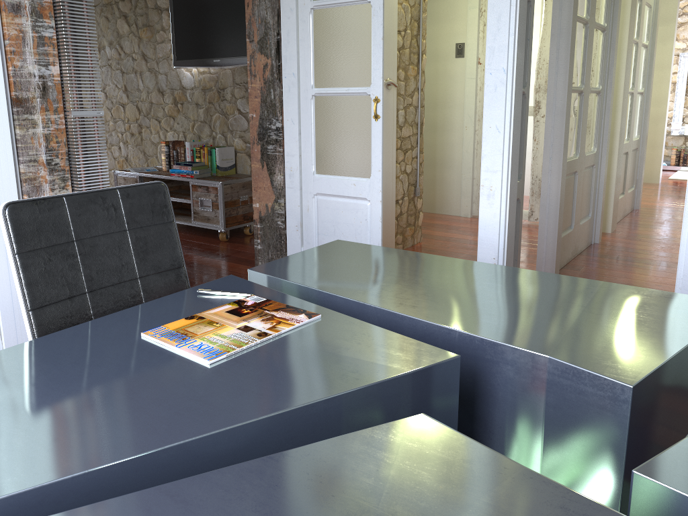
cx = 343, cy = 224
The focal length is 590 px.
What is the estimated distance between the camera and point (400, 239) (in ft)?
14.7

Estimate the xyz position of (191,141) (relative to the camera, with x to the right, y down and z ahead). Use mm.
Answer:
(-1422, -775, 5534)

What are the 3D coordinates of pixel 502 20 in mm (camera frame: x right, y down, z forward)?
(656, -846, 2466)

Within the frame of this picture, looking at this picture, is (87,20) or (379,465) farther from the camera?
(87,20)

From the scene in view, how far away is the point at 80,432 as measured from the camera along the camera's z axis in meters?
0.86

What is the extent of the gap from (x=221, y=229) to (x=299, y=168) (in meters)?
1.68

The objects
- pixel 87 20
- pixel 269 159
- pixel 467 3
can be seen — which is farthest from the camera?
pixel 467 3

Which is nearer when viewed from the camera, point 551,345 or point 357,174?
point 551,345

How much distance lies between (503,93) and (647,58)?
4084 mm

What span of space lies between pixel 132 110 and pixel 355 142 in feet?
12.2

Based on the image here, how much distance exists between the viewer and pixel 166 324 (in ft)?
4.09

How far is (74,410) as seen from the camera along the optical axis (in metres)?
0.92

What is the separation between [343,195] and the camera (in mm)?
3101

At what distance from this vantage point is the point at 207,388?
0.99 metres

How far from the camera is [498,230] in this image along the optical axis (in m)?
2.63

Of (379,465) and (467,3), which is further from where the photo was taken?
(467,3)

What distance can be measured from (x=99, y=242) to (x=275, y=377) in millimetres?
650

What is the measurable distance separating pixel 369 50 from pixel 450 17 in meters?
3.00

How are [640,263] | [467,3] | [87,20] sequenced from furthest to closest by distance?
[467,3]
[640,263]
[87,20]

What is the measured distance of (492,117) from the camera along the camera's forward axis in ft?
8.40

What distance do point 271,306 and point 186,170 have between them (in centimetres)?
376

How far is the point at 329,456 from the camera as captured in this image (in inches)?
31.3

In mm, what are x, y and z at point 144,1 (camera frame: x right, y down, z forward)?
(-1874, -2092, 5579)
